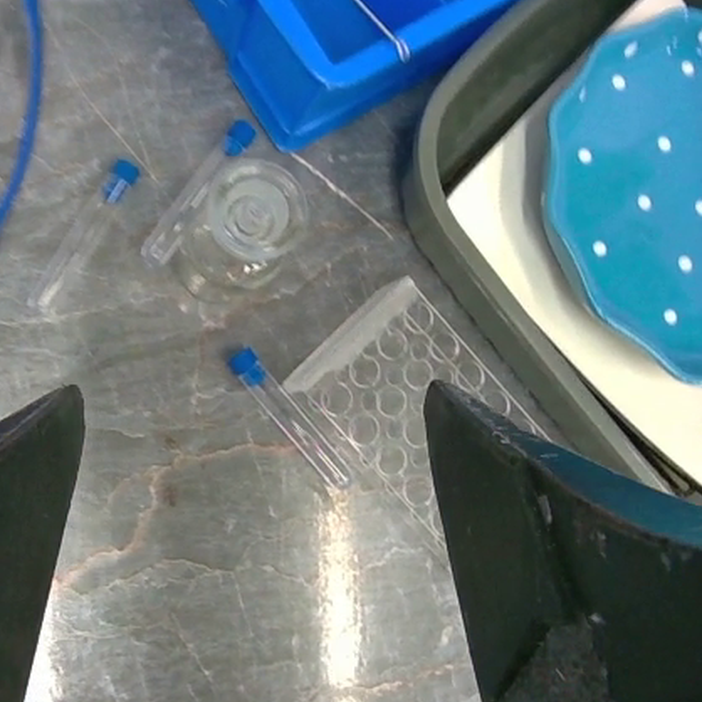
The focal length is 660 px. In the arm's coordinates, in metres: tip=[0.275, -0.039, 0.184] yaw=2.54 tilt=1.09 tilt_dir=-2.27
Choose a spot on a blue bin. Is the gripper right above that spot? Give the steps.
Blue bin: at (313, 64)
Where the gripper would land: (188, 429)
Gap right in the image: about 0.039 m
Gap up in the image: about 0.142 m
Image right, in the arm's axes = (cos(yaw), sin(yaw)) = (cos(2.54), sin(2.54)) = (-0.824, 0.566)
Image up, in the arm's axes = (-sin(yaw), cos(yaw)) = (-0.566, -0.824)
Move = gap right * image right + gap up * image up = 0.039 * (-0.824, 0.566) + 0.142 * (-0.566, -0.824) = (-0.113, -0.095) m
Goal = tip + move = (0.275, -0.039) + (-0.113, -0.095) = (0.162, -0.134) m
Length of the move = sqrt((-0.113)^2 + (-0.095)^2) = 0.148 m
Lined up (within 0.02 m)? 0.148 >= 0.02, so no
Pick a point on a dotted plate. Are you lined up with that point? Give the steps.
Dotted plate: at (667, 192)
Where the gripper would land: (188, 429)
Gap right in the image: about 0.238 m
Gap up in the image: about 0.120 m
Image right, in the arm's axes = (cos(yaw), sin(yaw)) = (cos(2.54), sin(2.54)) = (-0.824, 0.566)
Image up, in the arm's axes = (-sin(yaw), cos(yaw)) = (-0.566, -0.824)
Move = gap right * image right + gap up * image up = 0.238 * (-0.824, 0.566) + 0.120 * (-0.566, -0.824) = (-0.264, 0.036) m
Goal = tip + move = (0.275, -0.039) + (-0.264, 0.036) = (0.011, -0.003) m
Length of the move = sqrt((-0.264)^2 + 0.036^2) = 0.266 m
Lined up (within 0.02 m)? 0.266 >= 0.02, so no
